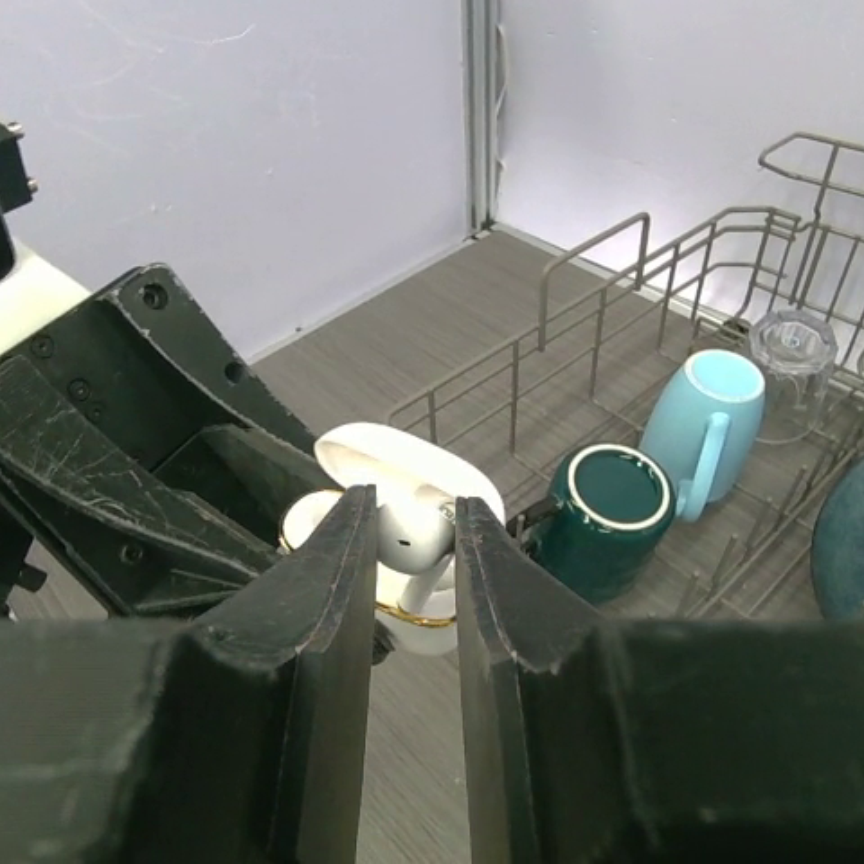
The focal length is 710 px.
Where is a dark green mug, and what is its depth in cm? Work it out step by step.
Position in the image: (607, 512)
Endpoints: (551, 483), (652, 553)
Size in the image = √((652 - 551)² + (553 - 483)²) = 123 px
True size ≈ 8.0 cm
Depth = focal length · true size / size in the image = 710 · 8.0 / 123 = 46.2 cm
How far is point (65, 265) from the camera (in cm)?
65.2
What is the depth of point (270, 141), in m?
0.73
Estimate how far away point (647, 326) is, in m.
0.77
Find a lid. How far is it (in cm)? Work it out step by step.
Position in the image: (359, 454)
Endpoints: (318, 442), (502, 504)
Size in the image = √((502 - 318)² + (504 - 442)²) = 194 px
True size ≈ 4.9 cm
Depth = focal length · true size / size in the image = 710 · 4.9 / 194 = 17.9 cm
